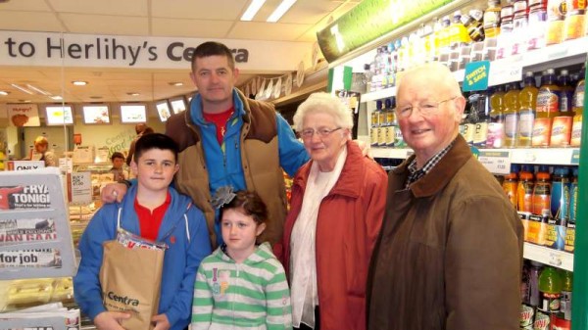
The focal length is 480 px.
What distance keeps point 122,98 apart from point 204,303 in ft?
37.2

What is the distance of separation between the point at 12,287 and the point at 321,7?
11.7 ft

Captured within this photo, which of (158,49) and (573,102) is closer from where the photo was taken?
(573,102)

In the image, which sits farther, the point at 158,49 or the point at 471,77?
the point at 158,49

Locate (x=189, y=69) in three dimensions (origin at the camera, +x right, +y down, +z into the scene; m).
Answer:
(-1.31, -1.21, 5.98)

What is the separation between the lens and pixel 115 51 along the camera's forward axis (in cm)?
568

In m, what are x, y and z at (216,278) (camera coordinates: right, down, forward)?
(-0.36, 0.52, 2.18)

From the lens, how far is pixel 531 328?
227 centimetres

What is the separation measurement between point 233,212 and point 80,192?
2.32 metres

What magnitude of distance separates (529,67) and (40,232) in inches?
84.8

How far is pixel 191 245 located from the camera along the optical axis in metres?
2.29

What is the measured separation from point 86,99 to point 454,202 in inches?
499

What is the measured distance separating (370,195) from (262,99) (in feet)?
20.8

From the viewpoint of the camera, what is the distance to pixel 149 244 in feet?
6.83

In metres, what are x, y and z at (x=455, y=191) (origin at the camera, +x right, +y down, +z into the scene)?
(0.50, 0.08, 1.47)

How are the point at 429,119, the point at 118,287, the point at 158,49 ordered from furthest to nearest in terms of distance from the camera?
the point at 158,49 > the point at 118,287 > the point at 429,119

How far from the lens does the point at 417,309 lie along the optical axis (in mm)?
1537

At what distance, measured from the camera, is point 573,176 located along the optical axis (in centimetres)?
213

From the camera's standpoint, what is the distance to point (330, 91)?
13.8 feet

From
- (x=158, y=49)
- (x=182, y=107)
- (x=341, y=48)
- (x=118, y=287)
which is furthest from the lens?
(x=182, y=107)

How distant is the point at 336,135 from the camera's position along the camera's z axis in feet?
7.22

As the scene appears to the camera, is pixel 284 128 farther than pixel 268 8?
No

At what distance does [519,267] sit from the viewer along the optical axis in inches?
56.3
